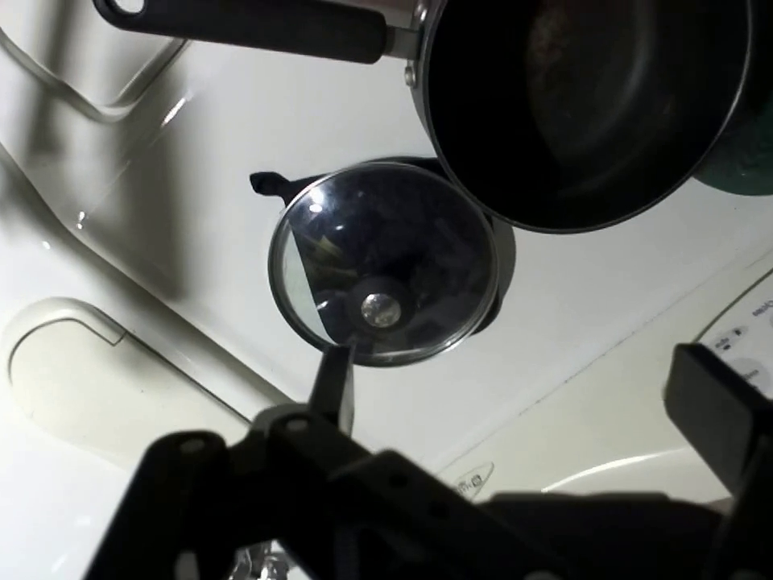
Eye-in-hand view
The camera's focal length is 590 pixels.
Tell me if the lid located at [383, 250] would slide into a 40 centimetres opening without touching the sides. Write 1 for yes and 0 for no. 1
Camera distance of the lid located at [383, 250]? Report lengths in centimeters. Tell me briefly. The lid located at [383, 250] sits about 48.1 centimetres away.
